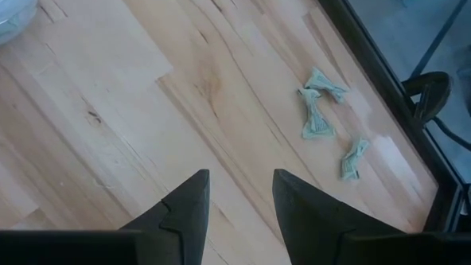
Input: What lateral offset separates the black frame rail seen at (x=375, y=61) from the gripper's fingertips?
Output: right: 18.9 centimetres
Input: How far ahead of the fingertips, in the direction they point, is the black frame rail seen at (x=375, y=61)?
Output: 24.0 centimetres
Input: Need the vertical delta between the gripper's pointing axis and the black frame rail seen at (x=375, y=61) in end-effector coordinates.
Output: up: 2.8 centimetres
